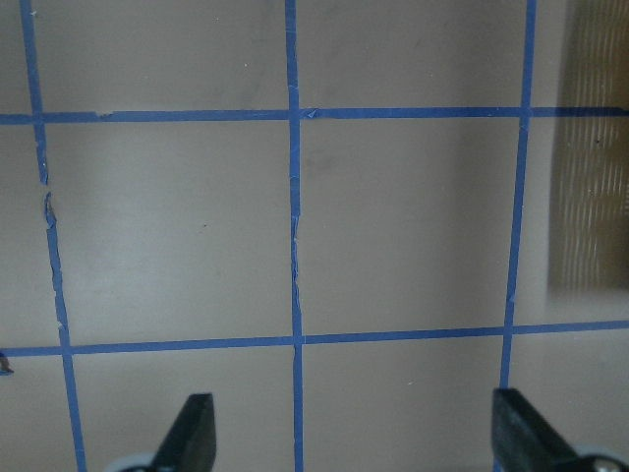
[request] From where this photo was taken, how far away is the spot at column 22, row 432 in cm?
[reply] 49.8 centimetres
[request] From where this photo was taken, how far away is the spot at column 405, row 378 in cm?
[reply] 52.0 centimetres
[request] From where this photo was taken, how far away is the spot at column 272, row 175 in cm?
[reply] 46.2 centimetres
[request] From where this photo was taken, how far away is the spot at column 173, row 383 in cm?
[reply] 50.0 centimetres
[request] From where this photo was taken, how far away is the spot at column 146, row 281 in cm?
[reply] 47.4 centimetres
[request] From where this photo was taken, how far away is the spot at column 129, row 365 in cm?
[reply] 49.2 centimetres
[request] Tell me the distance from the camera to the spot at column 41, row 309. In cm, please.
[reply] 47.1 centimetres
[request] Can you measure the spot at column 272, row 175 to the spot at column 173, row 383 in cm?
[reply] 25.2 centimetres
